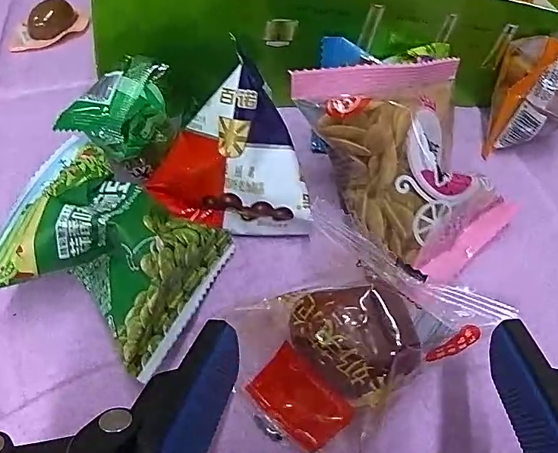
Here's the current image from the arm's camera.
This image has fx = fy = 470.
Of the spot at pixel column 429, row 37 and the spot at pixel column 518, row 326, which one is farther from the camera?
Answer: the spot at pixel column 429, row 37
Of the spot at pixel column 133, row 86 and the spot at pixel column 16, row 419, which one is farther from the camera?
Answer: the spot at pixel column 133, row 86
Of the spot at pixel column 217, row 80 and the spot at pixel column 162, row 358, which one is farther from the camera?
Answer: the spot at pixel column 217, row 80
How far is the spot at pixel column 429, row 37 located from the spot at pixel column 373, row 45 in meters?
Answer: 0.027 m
Work out how far the spot at pixel column 16, row 419 is from the spot at pixel column 162, row 358. I need it in meters.
Answer: 0.052 m
What's the z-distance of the spot at pixel column 373, row 45 from the camera in meters?
Answer: 0.185 m
